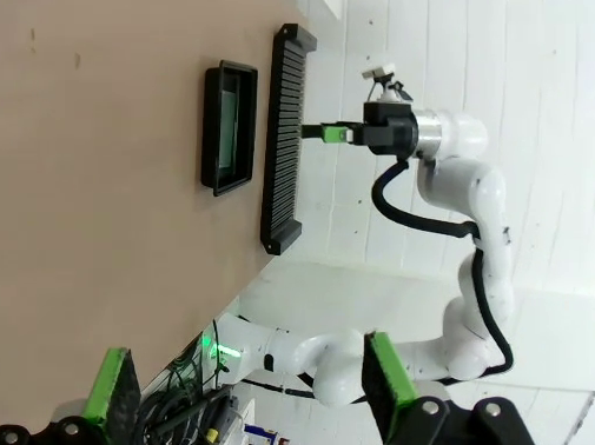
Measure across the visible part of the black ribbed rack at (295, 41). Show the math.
Real size: about 46.6 cm
Edges: (277, 254), (296, 25)
Size in the image = sqrt((296 - 277)^2 + (254 - 25)^2) = 230 px
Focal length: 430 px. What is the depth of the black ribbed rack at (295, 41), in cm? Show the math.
Depth = focal length * real size / size in the image = 430 * 46.6 / 230 = 87.1 cm
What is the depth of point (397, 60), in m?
1.834
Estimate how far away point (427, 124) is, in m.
0.639
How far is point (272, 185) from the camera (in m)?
0.855
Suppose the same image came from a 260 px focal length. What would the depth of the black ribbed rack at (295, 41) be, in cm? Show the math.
Depth = focal length * real size / size in the image = 260 * 46.6 / 230 = 52.7 cm
